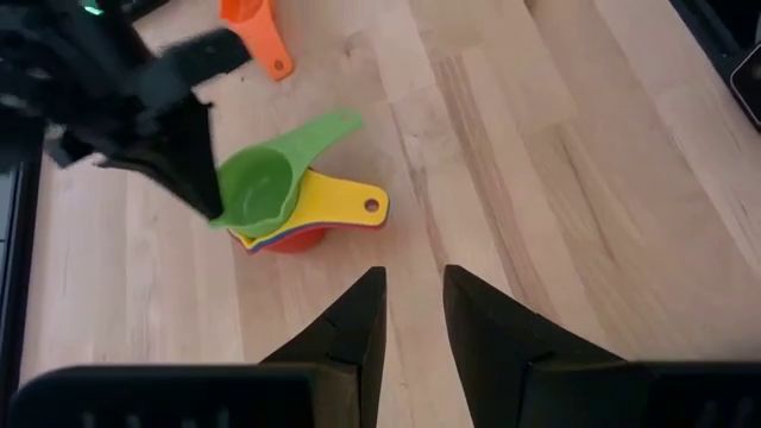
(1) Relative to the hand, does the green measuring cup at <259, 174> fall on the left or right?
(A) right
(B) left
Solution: (B)
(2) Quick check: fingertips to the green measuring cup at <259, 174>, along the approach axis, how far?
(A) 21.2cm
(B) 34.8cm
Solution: (A)
